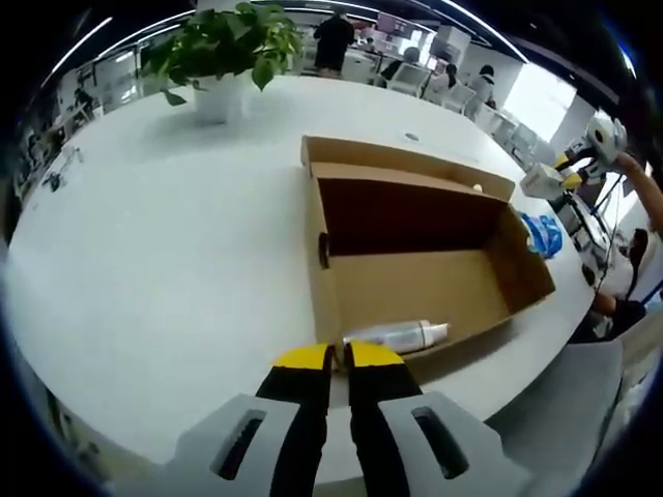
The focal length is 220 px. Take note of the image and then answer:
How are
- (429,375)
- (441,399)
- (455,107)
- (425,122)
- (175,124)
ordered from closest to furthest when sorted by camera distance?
(441,399) → (429,375) → (175,124) → (425,122) → (455,107)

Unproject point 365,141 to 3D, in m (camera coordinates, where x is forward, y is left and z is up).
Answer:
(0.435, -0.055, 0.228)

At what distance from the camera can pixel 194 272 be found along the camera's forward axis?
20.0 cm

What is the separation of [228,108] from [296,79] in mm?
531

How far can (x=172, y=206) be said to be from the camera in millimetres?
243

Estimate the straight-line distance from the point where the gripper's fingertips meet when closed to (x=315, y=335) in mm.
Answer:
80

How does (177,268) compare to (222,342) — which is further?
(177,268)

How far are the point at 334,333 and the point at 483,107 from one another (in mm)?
4378

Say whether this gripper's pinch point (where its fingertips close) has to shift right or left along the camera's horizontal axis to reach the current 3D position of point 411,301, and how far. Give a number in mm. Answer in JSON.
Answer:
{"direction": "right", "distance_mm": 84}

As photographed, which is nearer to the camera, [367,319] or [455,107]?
[367,319]

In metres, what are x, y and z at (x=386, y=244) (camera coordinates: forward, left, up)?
(0.270, -0.059, 0.002)

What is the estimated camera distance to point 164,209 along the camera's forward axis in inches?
9.32

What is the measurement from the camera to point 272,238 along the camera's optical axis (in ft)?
0.808

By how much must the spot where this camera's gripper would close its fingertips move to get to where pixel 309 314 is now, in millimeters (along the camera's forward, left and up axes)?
(80, 27, -16)

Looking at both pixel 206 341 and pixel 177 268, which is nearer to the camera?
pixel 206 341

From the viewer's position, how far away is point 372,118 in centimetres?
53.6

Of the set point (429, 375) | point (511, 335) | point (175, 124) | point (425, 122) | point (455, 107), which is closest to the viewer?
point (429, 375)

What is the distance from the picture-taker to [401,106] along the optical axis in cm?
70.2

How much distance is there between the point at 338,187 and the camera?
196mm

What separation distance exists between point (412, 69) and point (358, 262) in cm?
271.7

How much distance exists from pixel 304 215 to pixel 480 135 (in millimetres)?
1032

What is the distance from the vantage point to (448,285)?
255mm

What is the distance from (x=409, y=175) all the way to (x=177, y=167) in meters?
0.414

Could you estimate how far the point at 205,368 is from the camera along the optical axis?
15.0cm

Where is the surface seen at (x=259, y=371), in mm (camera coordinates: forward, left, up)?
(163, 72, -111)

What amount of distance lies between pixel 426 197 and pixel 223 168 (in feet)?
1.001

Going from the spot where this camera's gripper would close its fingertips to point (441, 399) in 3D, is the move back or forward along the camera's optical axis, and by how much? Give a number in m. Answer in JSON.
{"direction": "back", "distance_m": 0.071}
